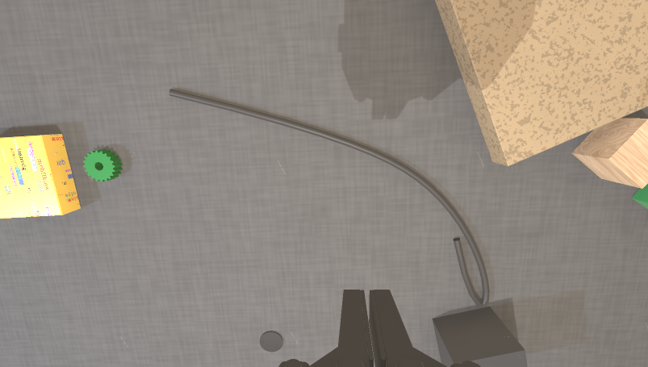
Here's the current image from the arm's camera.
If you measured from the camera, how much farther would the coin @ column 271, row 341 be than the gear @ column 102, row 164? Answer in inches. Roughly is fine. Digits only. 2
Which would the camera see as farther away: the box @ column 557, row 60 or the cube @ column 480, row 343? cube
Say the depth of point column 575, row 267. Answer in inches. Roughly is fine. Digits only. 12
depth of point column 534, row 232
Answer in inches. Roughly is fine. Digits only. 12
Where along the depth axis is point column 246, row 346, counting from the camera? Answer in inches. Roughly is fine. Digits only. 13
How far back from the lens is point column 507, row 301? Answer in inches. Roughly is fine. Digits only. 13
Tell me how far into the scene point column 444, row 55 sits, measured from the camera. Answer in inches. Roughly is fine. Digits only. 11
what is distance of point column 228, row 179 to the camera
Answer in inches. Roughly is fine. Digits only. 12
